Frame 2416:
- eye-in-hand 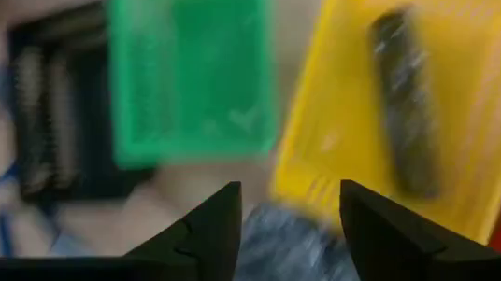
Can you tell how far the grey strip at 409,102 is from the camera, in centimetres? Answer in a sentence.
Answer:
From where the picture was taken, the grey strip at 409,102 is about 18.8 cm away.
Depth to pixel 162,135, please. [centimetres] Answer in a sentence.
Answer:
Measured from the camera, pixel 162,135 is 23.9 cm away.
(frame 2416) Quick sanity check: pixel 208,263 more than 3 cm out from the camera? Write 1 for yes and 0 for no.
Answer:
1
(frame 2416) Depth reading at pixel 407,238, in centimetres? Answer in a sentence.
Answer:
The range from the camera to pixel 407,238 is 6.3 cm.
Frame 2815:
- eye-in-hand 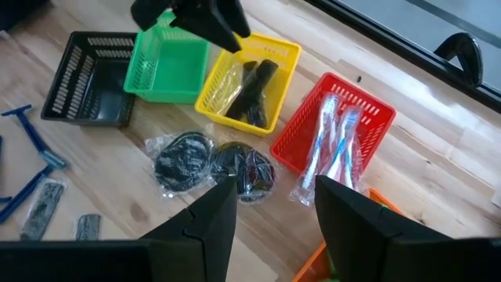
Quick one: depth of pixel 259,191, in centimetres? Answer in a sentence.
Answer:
The picture puts pixel 259,191 at a depth of 34.7 cm.
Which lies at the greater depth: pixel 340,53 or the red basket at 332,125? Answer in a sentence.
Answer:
Of the two, pixel 340,53 and the red basket at 332,125, the farther is pixel 340,53.
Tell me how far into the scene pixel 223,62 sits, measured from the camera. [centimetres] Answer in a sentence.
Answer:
The picture puts pixel 223,62 at a depth of 38.7 cm.
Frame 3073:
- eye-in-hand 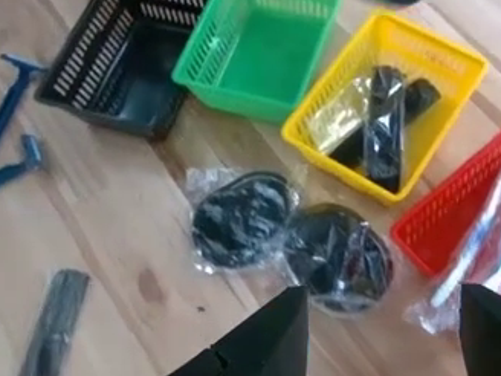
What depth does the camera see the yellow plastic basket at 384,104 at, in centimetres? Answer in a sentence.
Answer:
Looking through the camera, the yellow plastic basket at 384,104 is about 42.9 cm away.
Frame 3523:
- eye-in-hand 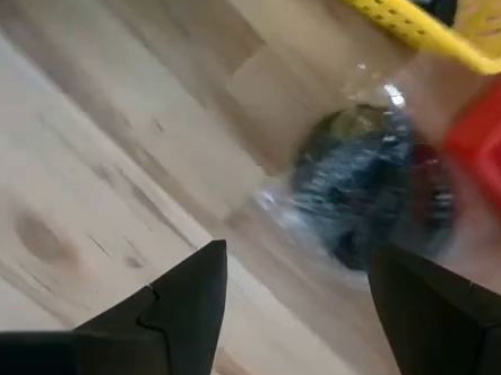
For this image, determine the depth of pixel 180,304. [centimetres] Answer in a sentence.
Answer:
The camera is separated from pixel 180,304 by 6.7 cm.
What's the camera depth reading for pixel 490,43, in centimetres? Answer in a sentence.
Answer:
Measured from the camera, pixel 490,43 is 13.7 cm away.
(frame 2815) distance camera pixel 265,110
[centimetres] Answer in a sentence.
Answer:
Seen from the camera, pixel 265,110 lies at a depth of 39.4 cm.
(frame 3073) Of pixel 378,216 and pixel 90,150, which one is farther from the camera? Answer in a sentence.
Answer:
Ranking pixel 90,150 and pixel 378,216 by depth, the farther comes out as pixel 90,150.
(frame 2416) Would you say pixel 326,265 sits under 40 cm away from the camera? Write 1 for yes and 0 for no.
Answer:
1
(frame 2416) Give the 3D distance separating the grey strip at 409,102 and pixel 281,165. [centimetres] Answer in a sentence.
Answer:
The real-world distance between the grey strip at 409,102 and pixel 281,165 is approximately 9.3 cm.
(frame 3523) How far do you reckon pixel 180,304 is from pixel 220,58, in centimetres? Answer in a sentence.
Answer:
The 3D distance between pixel 180,304 and pixel 220,58 comes to 13.6 cm.
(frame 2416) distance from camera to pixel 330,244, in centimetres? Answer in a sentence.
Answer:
Along the camera's viewing axis, pixel 330,244 is 21.5 cm out.
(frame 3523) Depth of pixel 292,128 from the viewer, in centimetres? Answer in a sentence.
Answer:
The distance from the camera to pixel 292,128 is 18.2 cm.
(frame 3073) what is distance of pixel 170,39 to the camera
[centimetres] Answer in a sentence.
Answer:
The camera's distance to pixel 170,39 comes out to 53.5 cm.
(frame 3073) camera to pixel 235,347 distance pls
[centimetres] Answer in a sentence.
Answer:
Measured from the camera, pixel 235,347 is 7.5 cm away.
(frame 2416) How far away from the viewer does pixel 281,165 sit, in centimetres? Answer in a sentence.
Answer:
Pixel 281,165 has a depth from the camera of 17.5 cm.
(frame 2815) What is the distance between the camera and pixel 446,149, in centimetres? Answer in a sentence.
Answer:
From where the picture was taken, pixel 446,149 is about 38.1 cm away.
